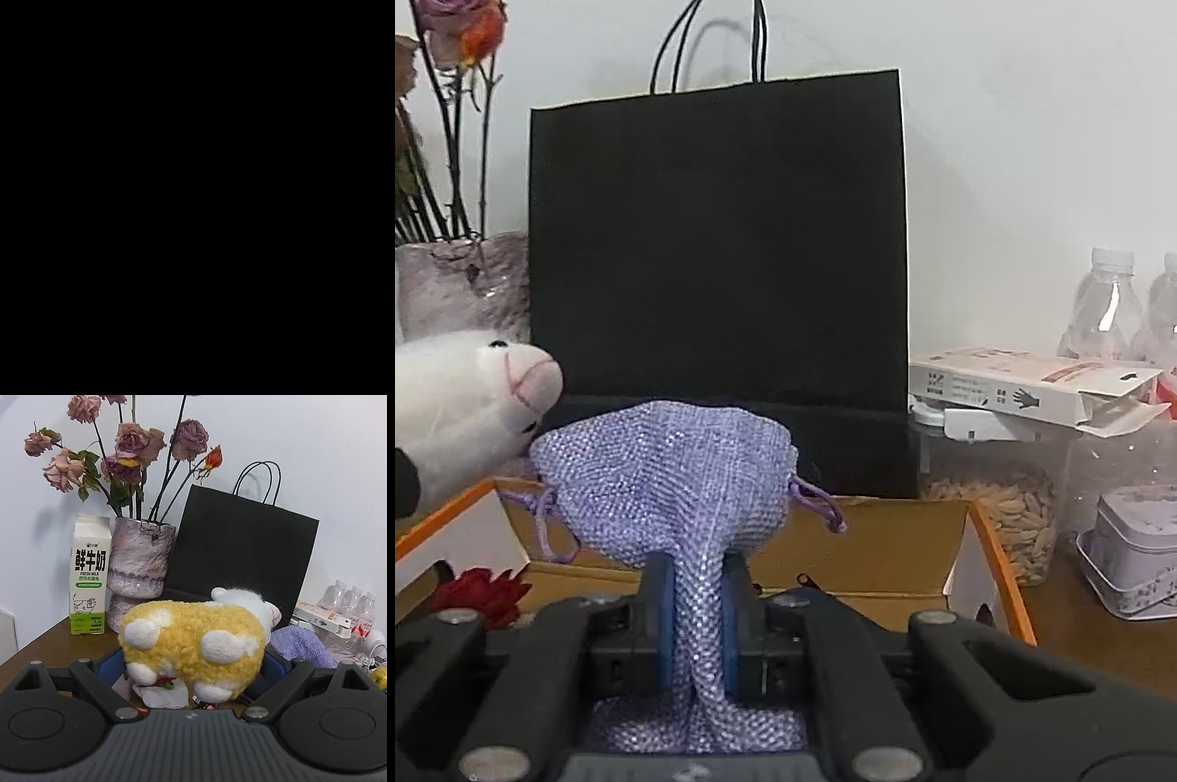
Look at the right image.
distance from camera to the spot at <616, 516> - 0.128 metres
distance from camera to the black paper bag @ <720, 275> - 0.400 metres
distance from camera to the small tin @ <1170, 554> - 0.360 metres
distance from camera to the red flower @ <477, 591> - 0.317 metres
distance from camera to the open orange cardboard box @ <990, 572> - 0.328 metres
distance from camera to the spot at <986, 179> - 0.466 metres
